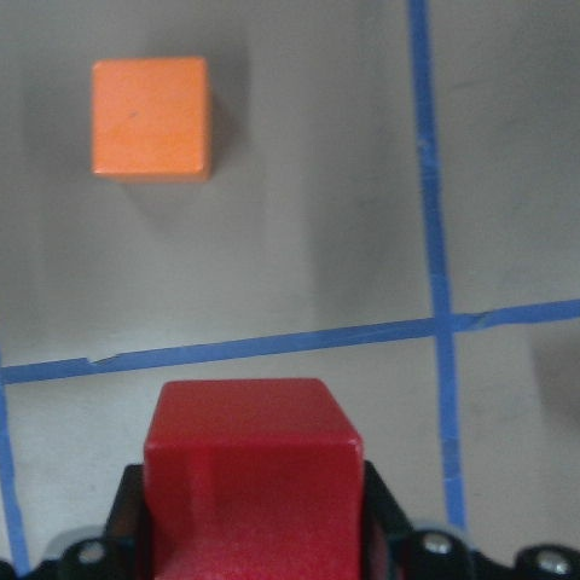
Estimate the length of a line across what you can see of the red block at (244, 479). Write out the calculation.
True span ≈ 5.0 cm
Endpoints: (145, 479), (361, 479)
Span in pixels = 361 - 145 = 216 px
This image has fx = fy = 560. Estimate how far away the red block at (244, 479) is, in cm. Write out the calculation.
Distance = focal length × true span / span in pixels = 560 × 5.0 / 216 = 13.0 cm
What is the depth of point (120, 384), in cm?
30.9
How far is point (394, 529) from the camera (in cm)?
11.8
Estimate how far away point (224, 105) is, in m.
0.290
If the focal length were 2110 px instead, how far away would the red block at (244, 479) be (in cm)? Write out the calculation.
Distance = focal length × true span / span in pixels = 2110 × 5.0 / 216 = 48.8 cm
